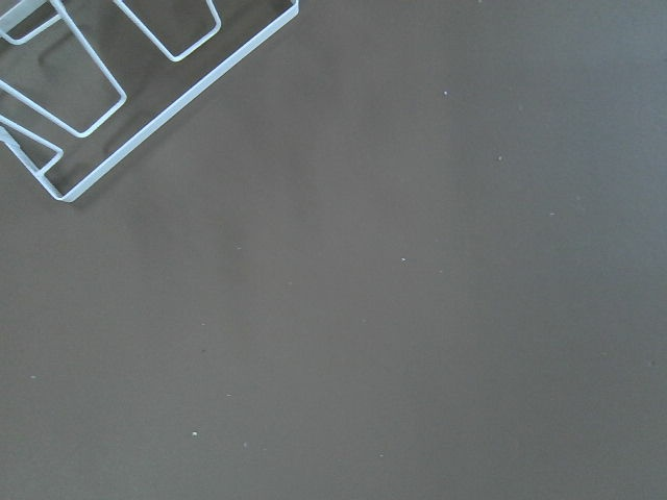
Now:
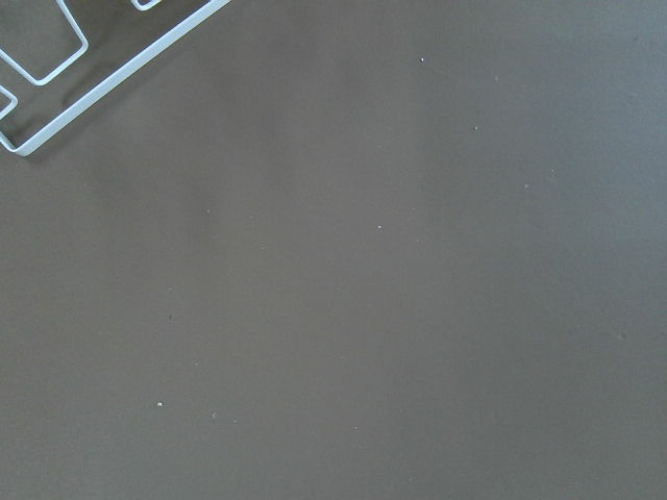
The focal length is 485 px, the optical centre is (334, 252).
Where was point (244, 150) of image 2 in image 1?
[272, 189]
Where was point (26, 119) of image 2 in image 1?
[71, 168]
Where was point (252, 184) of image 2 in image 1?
[280, 222]
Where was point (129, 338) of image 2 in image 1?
[167, 371]
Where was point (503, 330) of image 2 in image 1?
[533, 361]
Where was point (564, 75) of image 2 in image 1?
[591, 101]
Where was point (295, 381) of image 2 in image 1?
[324, 413]
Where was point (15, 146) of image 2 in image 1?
[61, 194]
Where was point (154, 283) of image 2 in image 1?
[189, 319]
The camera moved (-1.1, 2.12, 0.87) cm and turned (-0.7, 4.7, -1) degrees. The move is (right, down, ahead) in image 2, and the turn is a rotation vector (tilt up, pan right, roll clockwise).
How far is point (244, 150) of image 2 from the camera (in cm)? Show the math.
Match in image 1: (272, 189)
Lens distortion: small
Without the rotation = (272, 189) rotated by (0.7, -4.7, 1) degrees = (232, 181)
Disparity in y = 181 - 150 = 31 px
Pixels from centre = 181 - 252 = -71 px
Depth = (focal length * move down - pixels from centre * move ahead) / disparity = (485 * 2.12 - (-71) * 0.87) / 31 = (1028.2 - (-61.77)) / 31 = 1089.97 / 31 = 35.2 cm
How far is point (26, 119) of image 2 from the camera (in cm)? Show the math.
Match in image 1: (71, 168)
Lens distortion: small
Without the rotation = (71, 168) rotated by (0.7, -4.7, 1) degrees = (18, 152)
Disparity in y = 152 - 119 = 33 px
Pixels from centre = 152 - 252 = -100 px
Depth = (focal length * move down - pixels from centre * move ahead) / disparity = (485 * 2.12 - (-100) * 0.87) / 33 = (1028.2 - (-87)) / 33 = 1115.2 / 33 = 33.8 cm
